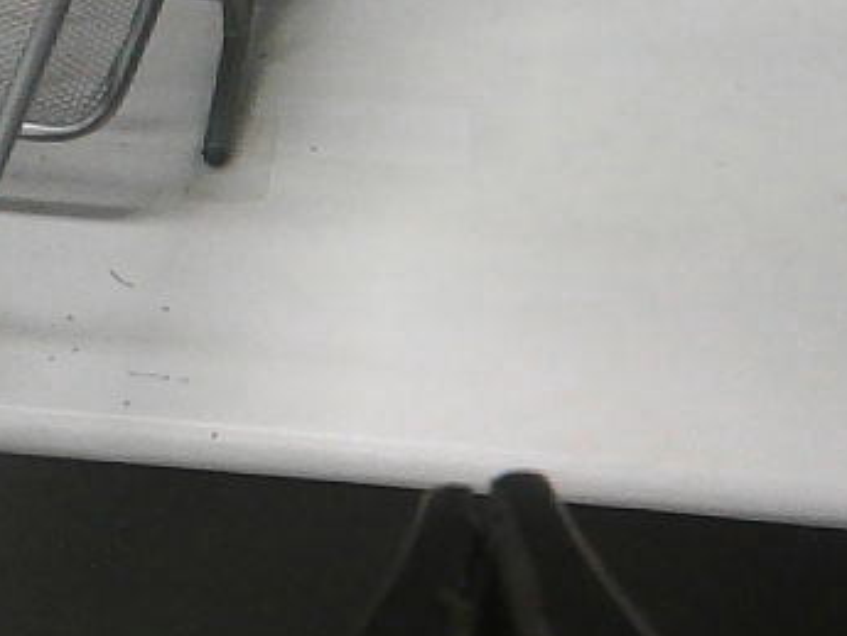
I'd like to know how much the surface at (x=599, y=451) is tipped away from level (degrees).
0 degrees

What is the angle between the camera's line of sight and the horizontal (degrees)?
60 degrees

